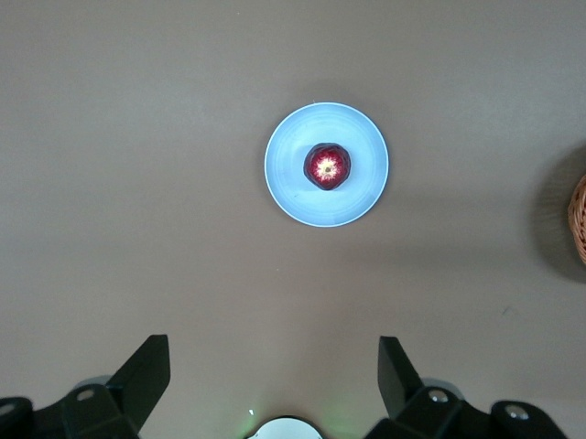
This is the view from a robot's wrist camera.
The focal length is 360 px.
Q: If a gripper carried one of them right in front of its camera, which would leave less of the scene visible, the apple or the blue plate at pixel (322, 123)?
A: the blue plate
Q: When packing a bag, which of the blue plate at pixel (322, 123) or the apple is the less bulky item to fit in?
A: the apple
